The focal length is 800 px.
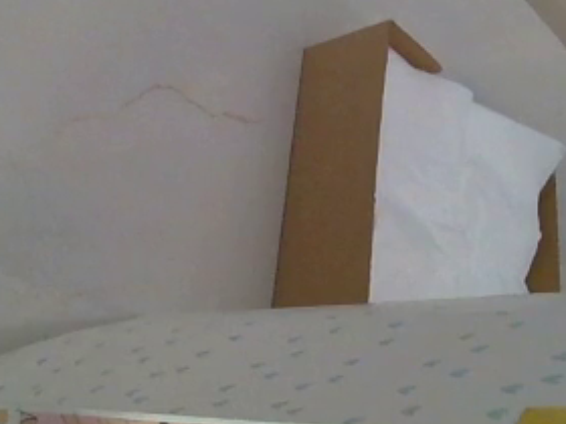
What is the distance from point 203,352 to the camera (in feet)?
0.702

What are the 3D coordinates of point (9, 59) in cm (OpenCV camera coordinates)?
(-10.7, -5.9, 29.9)

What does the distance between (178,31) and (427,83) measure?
0.152 m

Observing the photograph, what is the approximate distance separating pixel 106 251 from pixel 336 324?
0.141 m

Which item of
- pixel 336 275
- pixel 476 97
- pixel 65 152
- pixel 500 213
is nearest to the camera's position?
pixel 65 152

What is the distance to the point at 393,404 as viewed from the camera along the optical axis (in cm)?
14.3

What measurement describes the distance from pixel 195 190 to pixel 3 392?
16.5cm

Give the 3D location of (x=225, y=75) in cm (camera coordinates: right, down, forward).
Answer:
(-2.9, -6.9, 39.7)

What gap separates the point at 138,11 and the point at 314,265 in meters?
0.147

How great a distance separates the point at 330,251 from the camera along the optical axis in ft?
1.274

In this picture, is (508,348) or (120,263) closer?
(508,348)

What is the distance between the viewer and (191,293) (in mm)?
359

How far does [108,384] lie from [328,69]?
26.6cm

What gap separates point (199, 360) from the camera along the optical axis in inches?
8.07

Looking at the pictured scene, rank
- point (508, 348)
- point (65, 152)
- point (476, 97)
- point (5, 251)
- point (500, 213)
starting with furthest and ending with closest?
point (476, 97) → point (500, 213) → point (65, 152) → point (5, 251) → point (508, 348)

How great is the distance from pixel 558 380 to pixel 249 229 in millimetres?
265

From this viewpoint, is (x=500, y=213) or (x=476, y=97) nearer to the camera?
(x=500, y=213)

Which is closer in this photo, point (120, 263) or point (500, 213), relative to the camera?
point (120, 263)

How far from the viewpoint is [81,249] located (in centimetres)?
31.5

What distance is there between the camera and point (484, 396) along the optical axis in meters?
0.138

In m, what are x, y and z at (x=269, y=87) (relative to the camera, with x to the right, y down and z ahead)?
(-0.008, -0.066, 0.423)

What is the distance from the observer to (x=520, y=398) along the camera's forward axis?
0.133 m

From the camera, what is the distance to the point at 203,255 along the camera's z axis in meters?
0.368
